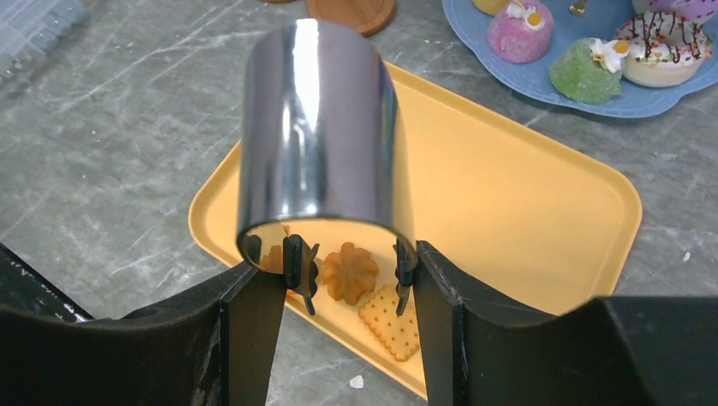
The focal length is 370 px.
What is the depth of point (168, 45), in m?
0.37
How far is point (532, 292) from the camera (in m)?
0.27
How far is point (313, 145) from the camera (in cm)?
9.4
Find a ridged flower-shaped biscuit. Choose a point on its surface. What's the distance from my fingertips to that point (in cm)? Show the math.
Where the fingertips would meet: pixel (351, 247), depth ≈ 14.9 cm
Ridged flower-shaped biscuit: pixel (350, 271), depth ≈ 27.5 cm
Ahead = object depth − fingertip depth = 27.5 − 14.9 = 12.6 cm
Right of the fingertips ≈ -0.6 cm
Down from the fingertips ≈ 3.3 cm
Distance = √(ahead² + right² + down²) = √(12.6² + (-0.6)² + 3.3²) = 13.0 cm
